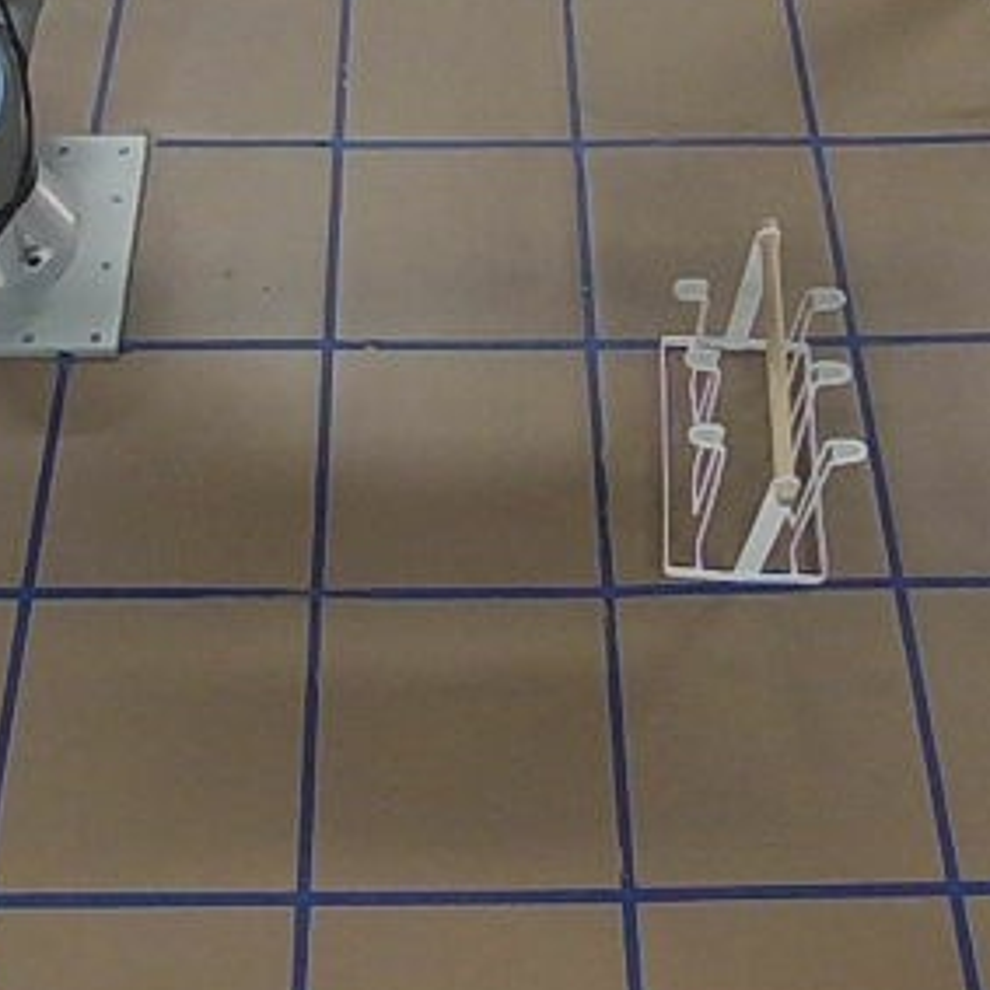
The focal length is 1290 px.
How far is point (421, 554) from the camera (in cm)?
107.8
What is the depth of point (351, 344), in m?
1.18
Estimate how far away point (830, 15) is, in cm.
138.3
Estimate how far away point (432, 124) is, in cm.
130.8
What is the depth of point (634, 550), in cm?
107.6
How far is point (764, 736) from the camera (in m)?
1.00
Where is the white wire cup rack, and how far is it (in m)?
(746, 463), 1.109 m
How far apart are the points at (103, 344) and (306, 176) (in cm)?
26.2
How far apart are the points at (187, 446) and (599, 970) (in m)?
0.54
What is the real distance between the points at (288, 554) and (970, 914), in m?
0.59
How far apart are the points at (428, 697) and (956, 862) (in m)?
0.41
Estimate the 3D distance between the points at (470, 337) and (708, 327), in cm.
21.7
